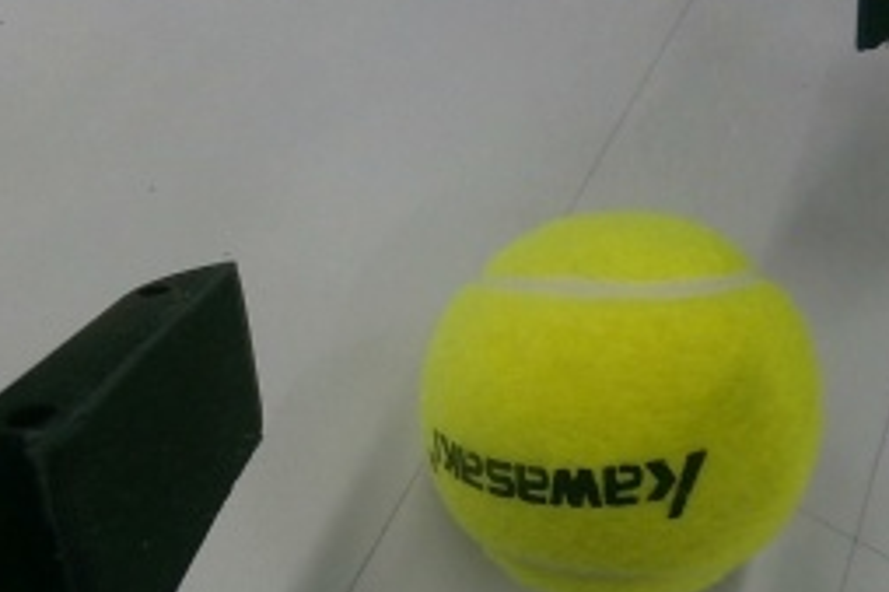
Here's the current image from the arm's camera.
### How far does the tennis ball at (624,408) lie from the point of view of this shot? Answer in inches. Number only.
4

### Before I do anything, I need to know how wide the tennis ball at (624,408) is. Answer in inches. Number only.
2

